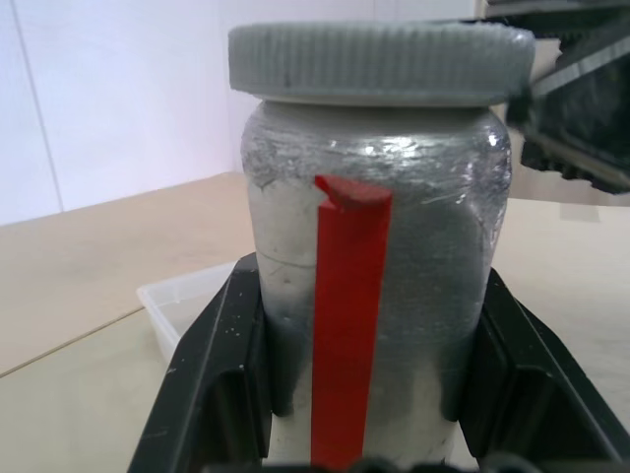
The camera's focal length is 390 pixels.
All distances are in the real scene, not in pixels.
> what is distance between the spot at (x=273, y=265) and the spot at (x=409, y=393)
About 1.3 in apart.
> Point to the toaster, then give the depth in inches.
This photo doesn't show any toaster.
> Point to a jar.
(x=413, y=246)
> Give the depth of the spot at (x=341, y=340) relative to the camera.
It's about 2.4 in away.
